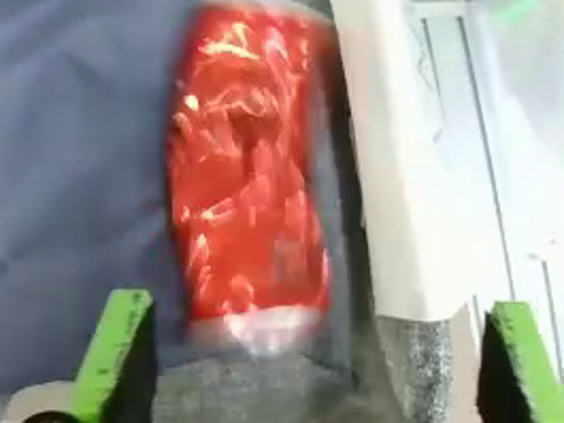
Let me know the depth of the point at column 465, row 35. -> 523 millimeters
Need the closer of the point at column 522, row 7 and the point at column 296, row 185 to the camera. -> the point at column 296, row 185
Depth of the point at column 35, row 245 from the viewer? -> 299 millimeters
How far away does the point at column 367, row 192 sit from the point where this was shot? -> 285 millimeters
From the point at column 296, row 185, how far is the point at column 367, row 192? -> 26 millimeters
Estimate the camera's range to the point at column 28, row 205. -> 300 millimeters
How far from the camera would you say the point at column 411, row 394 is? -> 265 millimeters
